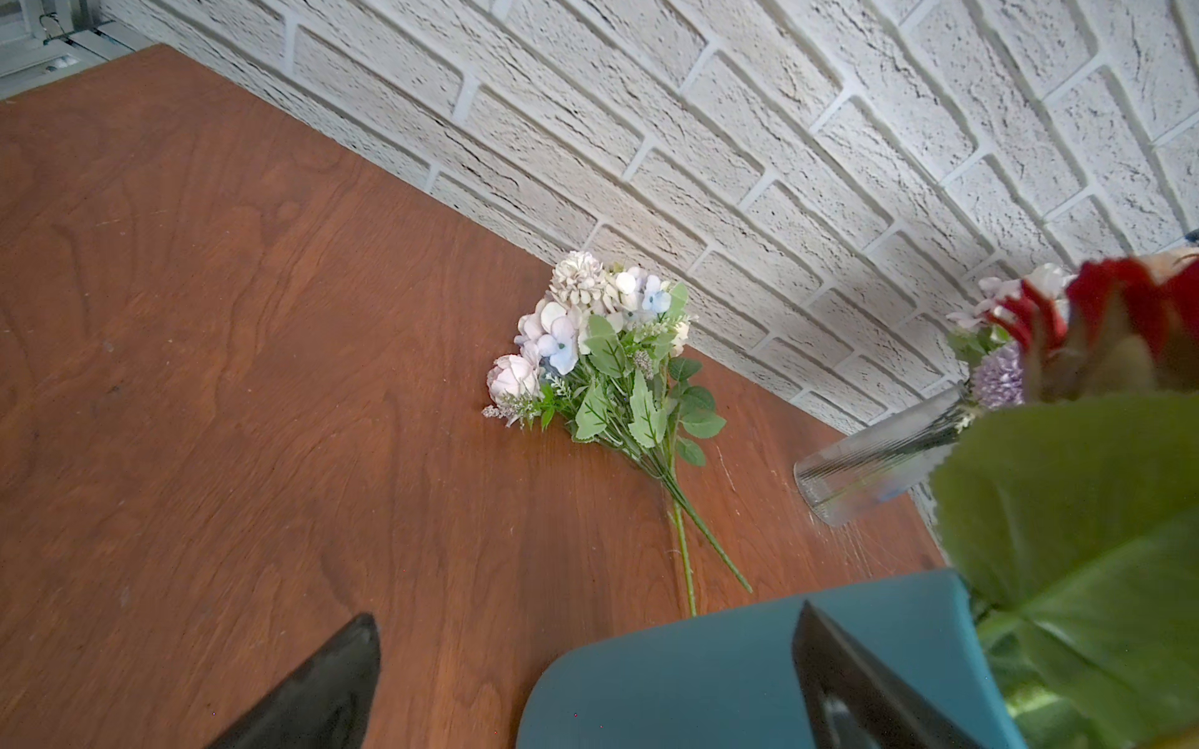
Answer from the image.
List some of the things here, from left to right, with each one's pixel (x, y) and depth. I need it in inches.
1. purple flower: [558, 344]; 13.0 in
2. artificial flower bouquet: [601, 351]; 13.2 in
3. purple flower: [657, 300]; 14.7 in
4. clear glass vase: [872, 466]; 19.2 in
5. purple flower: [996, 382]; 12.8 in

